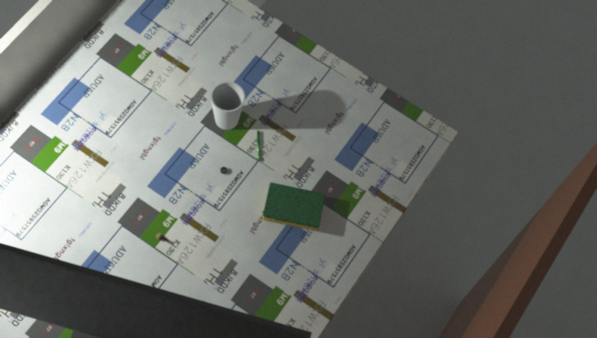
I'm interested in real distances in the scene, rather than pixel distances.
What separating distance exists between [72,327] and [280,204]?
48.5cm

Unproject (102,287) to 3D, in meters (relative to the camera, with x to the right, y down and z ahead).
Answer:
(-0.271, 0.164, 1.323)

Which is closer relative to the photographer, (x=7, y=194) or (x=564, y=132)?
(x=7, y=194)

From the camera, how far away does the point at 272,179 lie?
1.93 metres

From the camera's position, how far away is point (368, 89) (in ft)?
6.67

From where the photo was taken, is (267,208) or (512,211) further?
(512,211)

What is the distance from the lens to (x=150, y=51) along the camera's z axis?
2025 millimetres

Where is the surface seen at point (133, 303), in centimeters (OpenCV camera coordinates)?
(-23.4, 19.1, 135.6)

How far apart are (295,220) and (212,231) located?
0.16 meters

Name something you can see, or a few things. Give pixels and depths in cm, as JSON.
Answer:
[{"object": "sponge", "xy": [293, 206], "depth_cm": 188.2}]

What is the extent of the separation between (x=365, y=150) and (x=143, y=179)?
45.4 centimetres

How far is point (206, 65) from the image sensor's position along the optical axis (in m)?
2.02

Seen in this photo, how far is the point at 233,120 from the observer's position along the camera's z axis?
6.303 feet

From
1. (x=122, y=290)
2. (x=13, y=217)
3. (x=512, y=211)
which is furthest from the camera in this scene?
(x=512, y=211)

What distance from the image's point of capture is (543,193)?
2881mm

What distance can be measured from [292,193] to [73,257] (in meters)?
0.44

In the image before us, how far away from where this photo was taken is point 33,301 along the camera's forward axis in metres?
1.50

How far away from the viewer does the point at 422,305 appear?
2703mm
